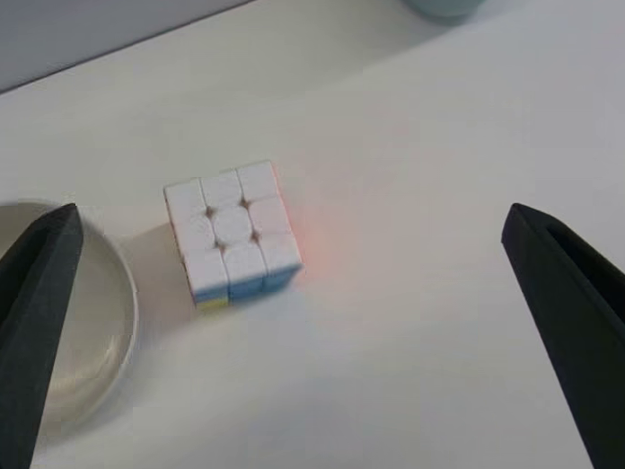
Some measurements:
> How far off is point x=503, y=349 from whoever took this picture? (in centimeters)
Estimated at 34.7cm.
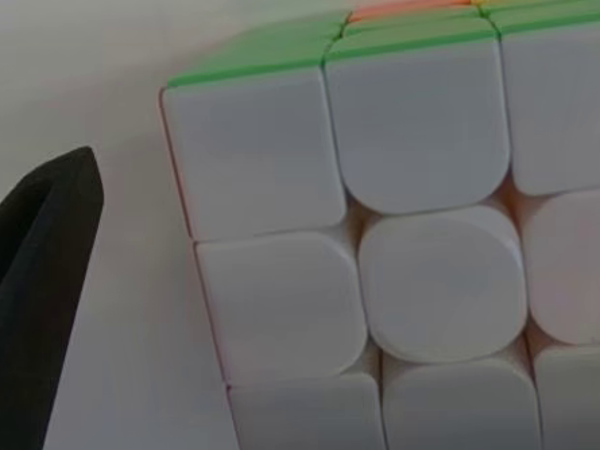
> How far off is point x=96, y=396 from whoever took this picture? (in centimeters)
Estimated at 17.3cm.
